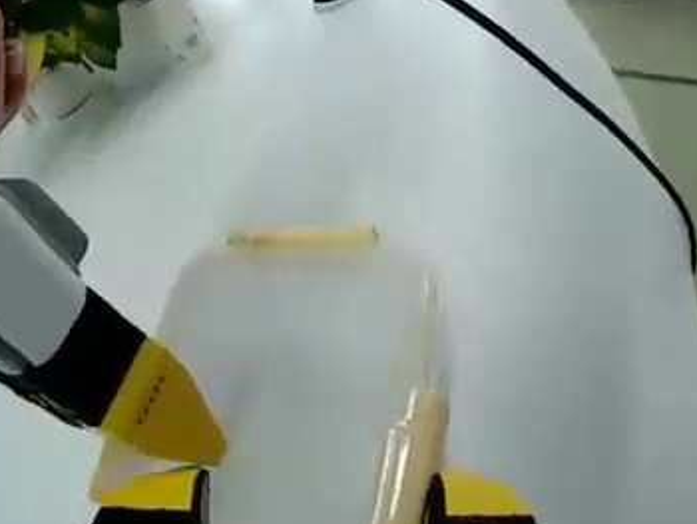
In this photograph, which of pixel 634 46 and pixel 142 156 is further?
pixel 634 46

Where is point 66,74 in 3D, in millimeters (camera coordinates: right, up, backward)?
(-468, 326, -546)

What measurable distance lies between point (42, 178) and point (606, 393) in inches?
24.94

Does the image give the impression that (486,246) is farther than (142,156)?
No

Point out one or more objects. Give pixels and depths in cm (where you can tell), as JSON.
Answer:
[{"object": "black cable", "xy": [476, 12]}, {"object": "clear plastic container", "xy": [287, 367]}, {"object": "white table", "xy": [486, 166], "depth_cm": 25.6}, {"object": "yellow latch", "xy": [303, 242]}]

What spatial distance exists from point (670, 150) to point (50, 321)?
1689mm

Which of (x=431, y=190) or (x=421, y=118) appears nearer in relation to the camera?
(x=431, y=190)

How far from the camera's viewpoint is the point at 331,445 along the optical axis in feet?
0.599

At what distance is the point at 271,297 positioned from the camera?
239 millimetres

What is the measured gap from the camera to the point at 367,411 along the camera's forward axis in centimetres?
18.9

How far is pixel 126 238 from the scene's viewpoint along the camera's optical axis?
31.4 cm

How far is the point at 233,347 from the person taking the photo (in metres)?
0.227

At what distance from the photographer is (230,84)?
41.7cm

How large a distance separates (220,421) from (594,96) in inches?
13.53

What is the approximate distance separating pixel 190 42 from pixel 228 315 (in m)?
0.414

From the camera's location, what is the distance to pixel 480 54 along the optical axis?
334mm

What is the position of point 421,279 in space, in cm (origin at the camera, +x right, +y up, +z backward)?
(3.9, -0.9, -22.2)

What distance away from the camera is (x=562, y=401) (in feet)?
0.548
